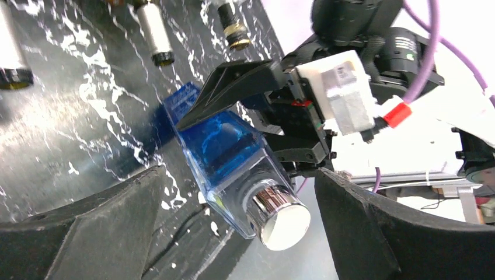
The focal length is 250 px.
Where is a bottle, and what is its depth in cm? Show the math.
Location: (241, 177)
Opposite edges: (207, 201), (277, 160)
Apparent size = √((277 − 207)² + (201 − 160)²) = 81 px
Real size ≈ 5.3 cm
Distance from the camera = focal length × real size ÷ apparent size = 250 × 5.3 ÷ 81 = 16.4 cm
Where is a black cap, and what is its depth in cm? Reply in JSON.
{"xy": [16, 78], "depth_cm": 20.4}
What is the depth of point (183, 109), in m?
0.322
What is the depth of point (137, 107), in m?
0.369
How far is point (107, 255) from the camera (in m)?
0.087
